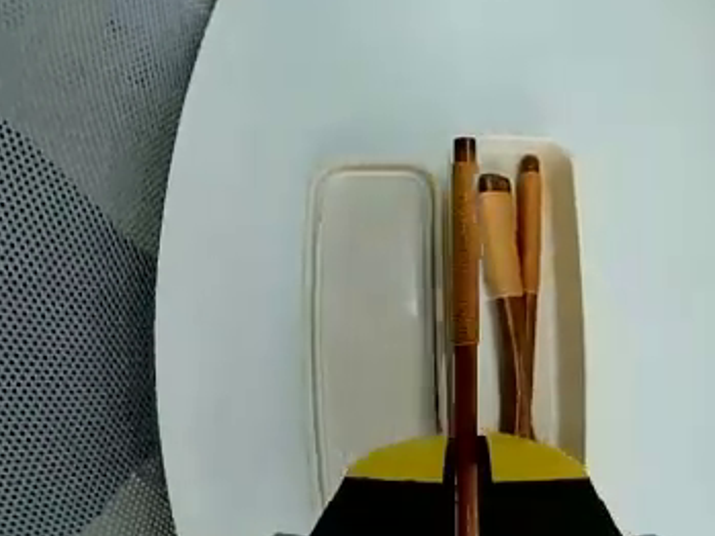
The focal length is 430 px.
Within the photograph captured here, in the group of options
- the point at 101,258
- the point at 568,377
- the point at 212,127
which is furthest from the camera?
the point at 212,127

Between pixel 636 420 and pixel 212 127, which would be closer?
pixel 636 420

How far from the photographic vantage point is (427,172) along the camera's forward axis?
0.19 meters

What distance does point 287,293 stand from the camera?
18.8cm

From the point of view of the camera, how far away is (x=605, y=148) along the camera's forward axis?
186 mm

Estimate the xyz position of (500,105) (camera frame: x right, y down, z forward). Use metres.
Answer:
(0.068, -0.081, 0.194)

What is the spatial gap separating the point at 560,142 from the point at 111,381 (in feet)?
0.83

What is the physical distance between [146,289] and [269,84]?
0.12 meters

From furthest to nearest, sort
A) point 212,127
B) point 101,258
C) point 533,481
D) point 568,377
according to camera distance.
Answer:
point 212,127, point 101,258, point 568,377, point 533,481

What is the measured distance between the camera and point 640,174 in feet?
0.60

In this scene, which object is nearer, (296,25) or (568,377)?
(568,377)

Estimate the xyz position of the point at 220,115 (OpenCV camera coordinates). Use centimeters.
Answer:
(-7.4, -7.6, 20.7)

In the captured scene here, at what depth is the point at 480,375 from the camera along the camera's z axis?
17.0cm

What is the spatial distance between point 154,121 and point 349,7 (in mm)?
124

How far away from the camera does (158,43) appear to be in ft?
0.66

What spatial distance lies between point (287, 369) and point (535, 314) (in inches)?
4.23

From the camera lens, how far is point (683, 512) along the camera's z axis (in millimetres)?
151

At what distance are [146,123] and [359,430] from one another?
185 mm

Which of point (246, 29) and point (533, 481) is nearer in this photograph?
point (533, 481)

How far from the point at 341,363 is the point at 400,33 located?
16.8 cm

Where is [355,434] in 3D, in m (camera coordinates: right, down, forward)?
(-0.003, 0.070, 0.175)

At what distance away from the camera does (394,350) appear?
17.9 cm

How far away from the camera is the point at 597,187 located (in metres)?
0.18
